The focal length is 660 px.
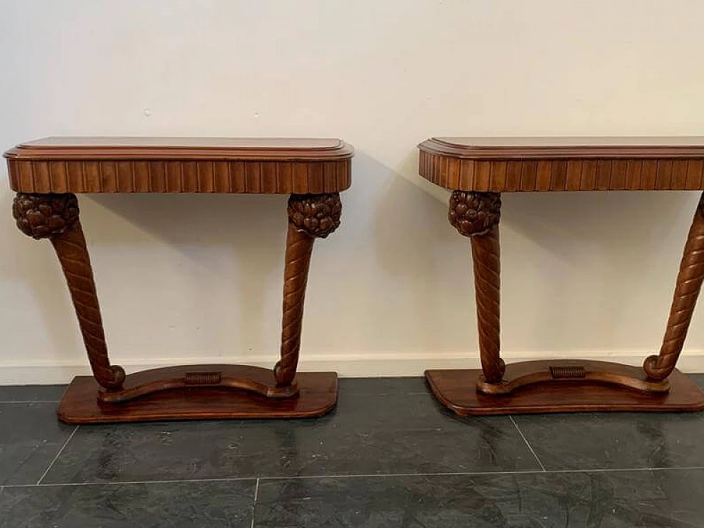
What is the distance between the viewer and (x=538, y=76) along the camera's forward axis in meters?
1.94

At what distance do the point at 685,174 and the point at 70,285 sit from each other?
163 centimetres

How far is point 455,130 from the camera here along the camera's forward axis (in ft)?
6.45

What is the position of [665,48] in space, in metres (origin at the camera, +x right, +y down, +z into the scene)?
(0.93, -0.64, 1.95)

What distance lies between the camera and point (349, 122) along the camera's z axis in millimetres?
1944

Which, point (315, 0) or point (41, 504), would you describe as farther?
point (315, 0)

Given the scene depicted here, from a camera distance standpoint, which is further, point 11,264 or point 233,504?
point 11,264

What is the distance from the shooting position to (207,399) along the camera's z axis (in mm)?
1917

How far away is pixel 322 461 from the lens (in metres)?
1.65

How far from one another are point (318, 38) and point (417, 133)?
15.5 inches

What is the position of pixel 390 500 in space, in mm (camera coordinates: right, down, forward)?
(87, 539, 1489)

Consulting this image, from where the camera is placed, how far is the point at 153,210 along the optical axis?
1976mm

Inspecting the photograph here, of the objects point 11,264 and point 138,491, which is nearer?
point 138,491

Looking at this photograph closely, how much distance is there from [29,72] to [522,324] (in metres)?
1.67

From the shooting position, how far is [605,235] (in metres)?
2.08

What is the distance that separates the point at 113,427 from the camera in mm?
1818

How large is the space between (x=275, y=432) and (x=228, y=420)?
0.50ft

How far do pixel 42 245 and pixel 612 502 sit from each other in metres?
1.72

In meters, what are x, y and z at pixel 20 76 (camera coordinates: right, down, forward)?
(-0.94, -0.53, 1.86)

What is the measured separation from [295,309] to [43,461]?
2.43 ft

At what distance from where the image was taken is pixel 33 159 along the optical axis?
60.8 inches
